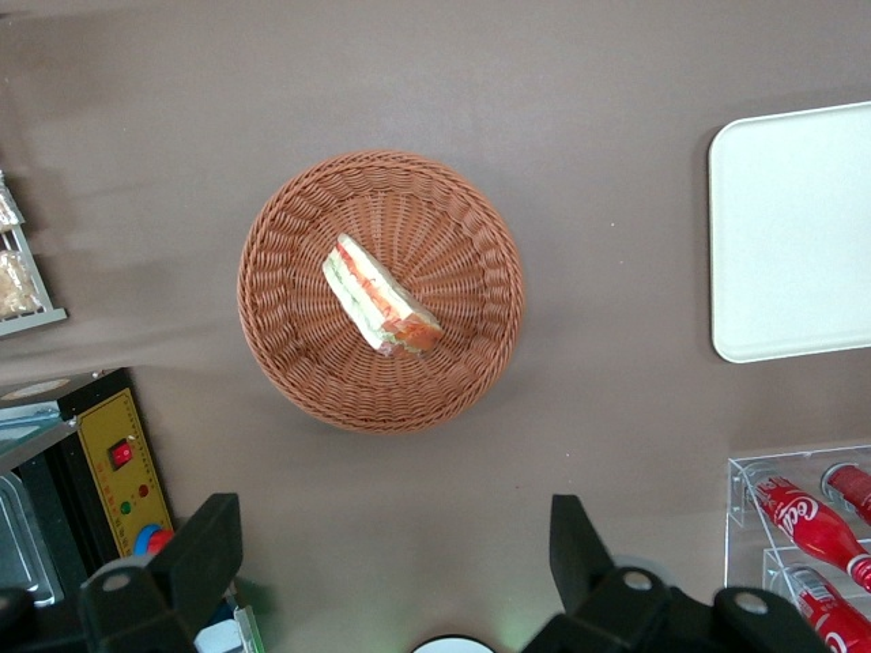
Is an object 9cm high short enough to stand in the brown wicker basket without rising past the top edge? No.
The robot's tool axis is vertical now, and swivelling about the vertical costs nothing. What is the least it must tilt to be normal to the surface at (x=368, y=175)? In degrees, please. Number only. 59
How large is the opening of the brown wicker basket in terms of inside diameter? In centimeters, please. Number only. 27
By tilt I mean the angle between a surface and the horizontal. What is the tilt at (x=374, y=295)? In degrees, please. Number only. 47
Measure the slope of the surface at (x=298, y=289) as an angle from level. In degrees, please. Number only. 13
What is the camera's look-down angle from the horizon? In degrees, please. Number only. 78
